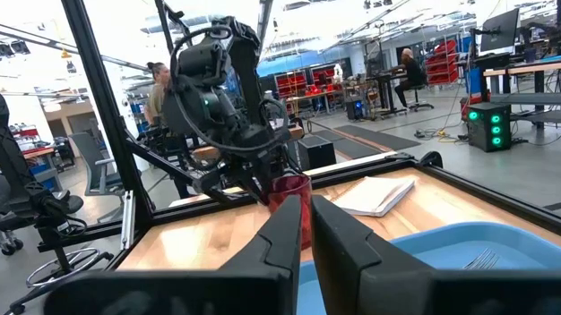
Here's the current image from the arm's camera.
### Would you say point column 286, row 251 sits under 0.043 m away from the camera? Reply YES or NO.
NO

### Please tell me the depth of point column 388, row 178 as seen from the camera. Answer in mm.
About 718 mm

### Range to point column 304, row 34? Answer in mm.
About 5158 mm

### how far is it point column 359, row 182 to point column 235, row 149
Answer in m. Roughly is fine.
About 0.39 m

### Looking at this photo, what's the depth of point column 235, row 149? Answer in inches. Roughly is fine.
About 17 in

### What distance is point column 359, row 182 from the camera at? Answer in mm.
About 712 mm

